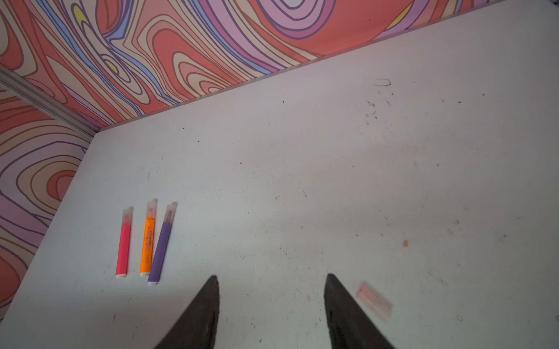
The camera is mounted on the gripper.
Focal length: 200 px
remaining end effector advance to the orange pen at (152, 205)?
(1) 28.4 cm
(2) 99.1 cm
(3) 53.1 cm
(1) 28.4 cm
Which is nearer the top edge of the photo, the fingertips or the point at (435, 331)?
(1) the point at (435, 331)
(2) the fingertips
(2) the fingertips
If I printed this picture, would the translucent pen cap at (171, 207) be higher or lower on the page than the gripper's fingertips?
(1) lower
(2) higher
(2) higher
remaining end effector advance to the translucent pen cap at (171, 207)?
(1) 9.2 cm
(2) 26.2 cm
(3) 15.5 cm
(2) 26.2 cm
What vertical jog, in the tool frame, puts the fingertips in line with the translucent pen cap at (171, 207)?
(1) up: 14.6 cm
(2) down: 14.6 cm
(2) down: 14.6 cm
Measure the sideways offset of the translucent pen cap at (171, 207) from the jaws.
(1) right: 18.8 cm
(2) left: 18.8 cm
(2) left: 18.8 cm
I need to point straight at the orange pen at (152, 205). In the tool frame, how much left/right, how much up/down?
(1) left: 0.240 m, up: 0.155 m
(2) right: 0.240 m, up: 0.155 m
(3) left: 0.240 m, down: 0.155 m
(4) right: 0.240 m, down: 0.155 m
(3) left: 0.240 m, down: 0.155 m
